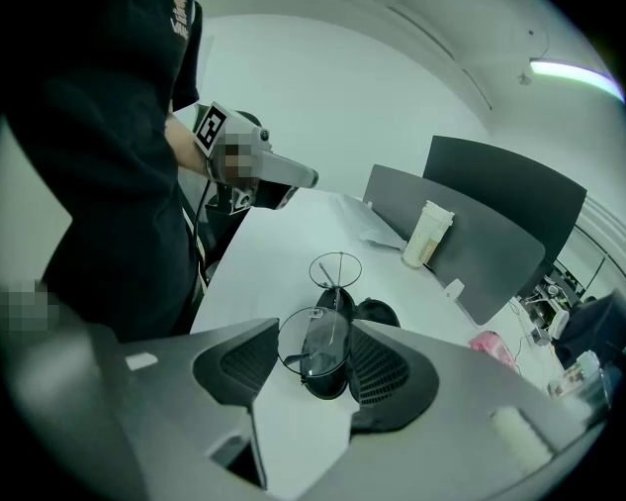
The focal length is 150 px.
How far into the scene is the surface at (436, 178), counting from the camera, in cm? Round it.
48
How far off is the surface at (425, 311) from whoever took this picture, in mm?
278
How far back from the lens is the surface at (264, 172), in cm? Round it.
16
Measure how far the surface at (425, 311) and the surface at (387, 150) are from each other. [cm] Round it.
102
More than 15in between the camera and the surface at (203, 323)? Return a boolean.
False
